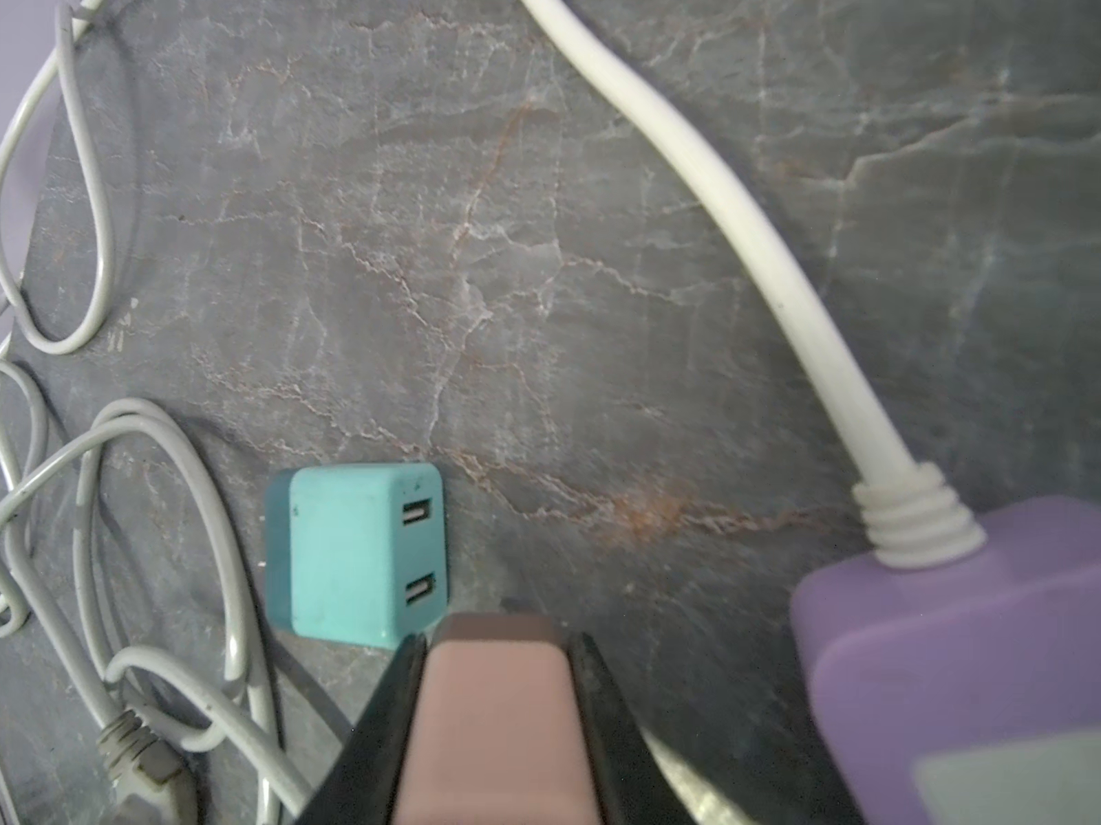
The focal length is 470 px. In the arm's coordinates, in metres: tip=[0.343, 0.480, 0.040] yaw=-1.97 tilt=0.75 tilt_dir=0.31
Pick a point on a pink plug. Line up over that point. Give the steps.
Pink plug: pixel (494, 720)
Spot straight below the gripper: (539, 621)
Error right in the picture ~ 0.016 m (measured parallel to the ground, though from here the point appears left of the landing spot)
Error up in the picture ~ 0.004 m
Picture right, in the arm's axes = (cos(yaw), sin(yaw)) = (cos(-1.97), sin(-1.97)) = (-0.389, -0.921)
Picture up, in the arm's axes = (-sin(yaw), cos(yaw)) = (0.921, -0.389)
Move = error right * picture right + error up * picture up = 0.016 * (-0.389, -0.921) + 0.004 * (0.921, -0.389) = (-0.003, -0.016) m
New position = tip + move = (0.343, 0.480) + (-0.003, -0.016) = (0.340, 0.464) m
Length of the move = sqrt((-0.003)**2 + (-0.016)**2) = 0.016 m
Lined up to begin with (within 0.02 m)? 0.016 < 0.02, so yes
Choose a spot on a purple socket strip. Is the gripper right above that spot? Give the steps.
Purple socket strip: pixel (967, 642)
Spot straight below the gripper: (539, 621)
Error right in the picture ~ 0.071 m
Error up in the picture ~ 0.020 m (measured parallel to the ground, though from here the point appears below the landing spot)
Picture right, in the arm's axes = (cos(yaw), sin(yaw)) = (cos(-1.97), sin(-1.97)) = (-0.389, -0.921)
Picture up, in the arm's axes = (-sin(yaw), cos(yaw)) = (0.921, -0.389)
Move = error right * picture right + error up * picture up = 0.071 * (-0.389, -0.921) + 0.020 * (0.921, -0.389) = (-0.009, -0.073) m
New position = tip + move = (0.343, 0.480) + (-0.009, -0.073) = (0.334, 0.407) m
Length of the move = sqrt((-0.009)**2 + (-0.073)**2) = 0.074 m
Lined up (within 0.02 m)? 0.074 >= 0.02, so no
